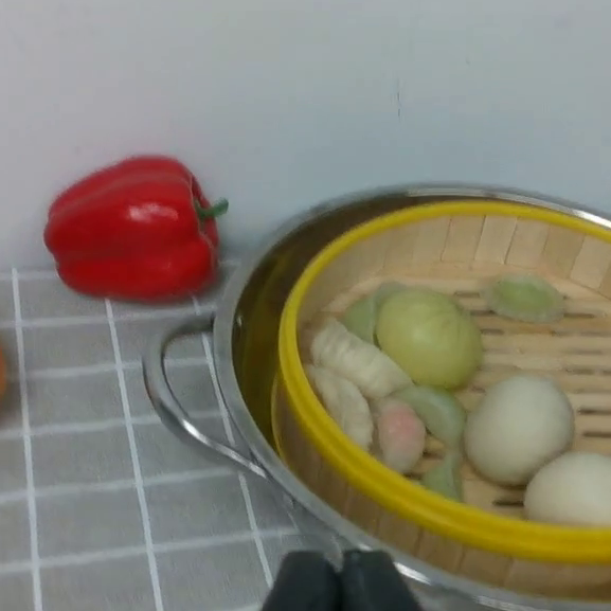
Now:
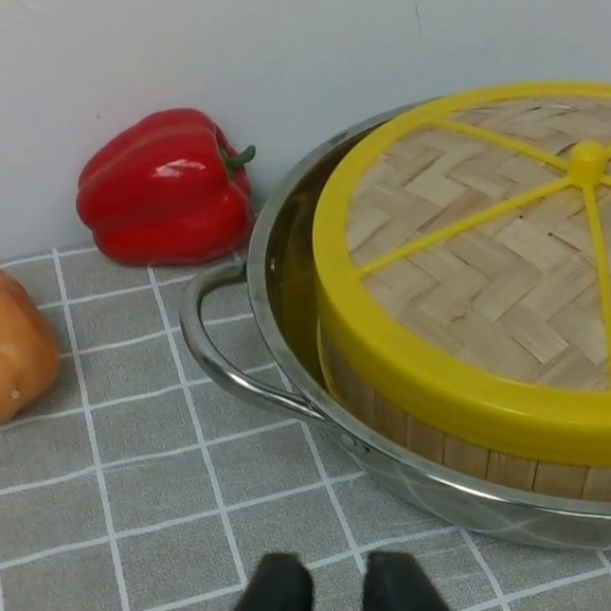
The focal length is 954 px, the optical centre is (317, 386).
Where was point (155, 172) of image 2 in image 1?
[127, 213]
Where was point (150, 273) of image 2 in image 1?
[108, 306]
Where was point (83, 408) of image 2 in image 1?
[23, 431]
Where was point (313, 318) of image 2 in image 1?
[271, 377]
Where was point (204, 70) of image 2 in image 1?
[188, 118]
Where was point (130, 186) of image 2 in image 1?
[101, 224]
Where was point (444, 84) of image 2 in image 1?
[414, 164]
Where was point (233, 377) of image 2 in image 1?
[185, 425]
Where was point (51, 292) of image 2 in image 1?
[6, 313]
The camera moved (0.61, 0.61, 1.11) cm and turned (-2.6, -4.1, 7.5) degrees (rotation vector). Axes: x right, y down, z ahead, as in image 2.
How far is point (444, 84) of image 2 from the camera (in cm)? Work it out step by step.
In image 1: (414, 164)
Lens distortion: small
Corrected for the turn = (414, 164) rotated by (2.6, 4.1, -7.5) degrees = (452, 100)
Shift in y = 100 - 84 = 16 px
Pixels from centre = 100 - 386 = -286 px
Depth = (focal length · move down - pixels from centre · move ahead) / shift = (954 · 0.61 - (-286) · 1.11) / 16 = (581.94 - (-317.46)) / 16 = 899.4 / 16 = 56.2 cm
